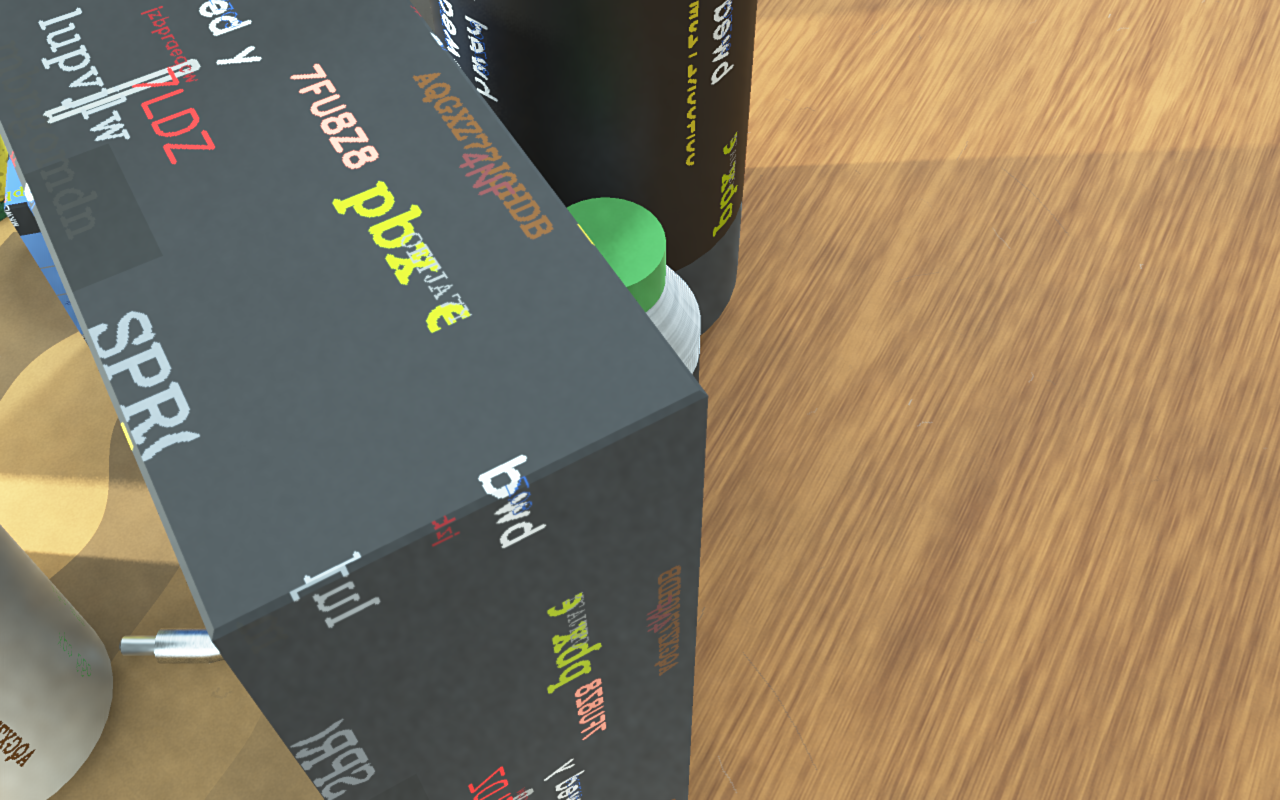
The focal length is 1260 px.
If you measured from the camera, would the plug at column 173, row 646 or point column 407, row 351 be closer?
Answer: The closer one is point column 407, row 351.
From the viewpoint of this shot, is point column 719, row 87 under 240 mm away? Write 1 for yes and 0 for no.
Answer: 0
does point column 349, row 209 sit further than 130 mm away from the lens
Write 1 for yes and 0 for no.
Answer: 1
If you stretched a string from point column 724, row 175 straight to the plug at column 173, row 646, how long would it be?
Answer: I'd say 201 mm.
Is it the case that point column 31, row 701 lies farther from the camera than point column 724, row 175? Write 1 for yes and 0 for no.
Answer: 0
Is point column 213, row 721 less than 560 mm away from where the picture was taken? Write 1 for yes and 0 for no.
Answer: 1
Estimate the camera's range to point column 517, row 126.
Answer: About 327 mm from the camera.
Can you estimate how far point column 517, row 126 is from point column 349, row 209?
Answer: Straight line: 162 mm.
